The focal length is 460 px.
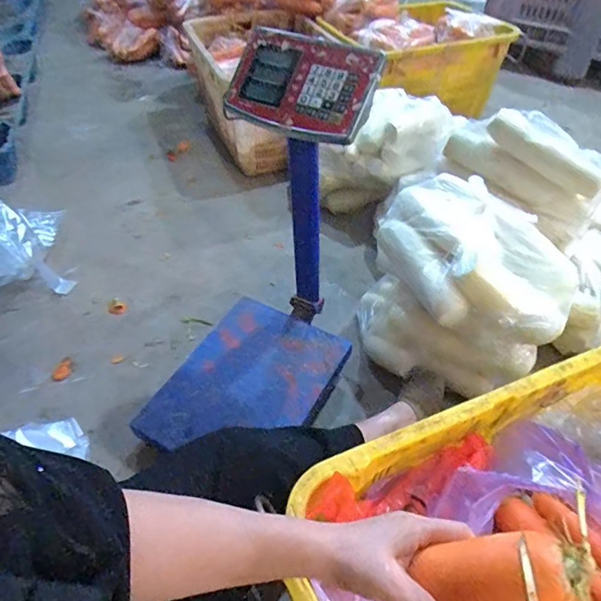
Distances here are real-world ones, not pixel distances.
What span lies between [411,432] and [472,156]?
0.766 metres

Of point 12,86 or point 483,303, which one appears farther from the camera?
point 12,86

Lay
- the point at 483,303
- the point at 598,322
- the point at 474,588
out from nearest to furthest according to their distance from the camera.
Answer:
the point at 474,588
the point at 483,303
the point at 598,322

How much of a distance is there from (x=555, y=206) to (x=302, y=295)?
0.607 meters

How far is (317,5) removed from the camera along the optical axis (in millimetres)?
1929

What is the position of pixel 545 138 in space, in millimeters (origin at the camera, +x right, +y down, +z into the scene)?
(531, -350, 996)

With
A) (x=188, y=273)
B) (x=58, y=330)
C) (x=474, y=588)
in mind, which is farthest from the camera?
(x=188, y=273)

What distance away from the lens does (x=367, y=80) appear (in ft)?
2.195

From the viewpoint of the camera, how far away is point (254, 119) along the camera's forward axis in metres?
0.763

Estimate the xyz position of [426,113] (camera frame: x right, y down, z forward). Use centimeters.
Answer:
(34.6, -51.3, 126.4)

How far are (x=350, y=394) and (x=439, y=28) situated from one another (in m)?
1.524

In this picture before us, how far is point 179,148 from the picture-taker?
1.863 metres

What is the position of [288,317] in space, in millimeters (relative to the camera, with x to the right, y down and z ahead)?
(-29, 41, 1088)

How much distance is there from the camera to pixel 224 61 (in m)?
1.771

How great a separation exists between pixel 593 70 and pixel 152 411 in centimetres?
247.7

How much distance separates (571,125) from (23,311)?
6.965ft

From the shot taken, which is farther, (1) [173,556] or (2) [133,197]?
(2) [133,197]

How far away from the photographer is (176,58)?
2540 millimetres

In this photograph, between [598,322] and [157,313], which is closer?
[598,322]

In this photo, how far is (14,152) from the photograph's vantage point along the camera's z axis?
150.9 cm

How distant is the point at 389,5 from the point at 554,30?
966 millimetres

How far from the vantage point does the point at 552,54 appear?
7.315ft

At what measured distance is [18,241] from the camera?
1.210 m
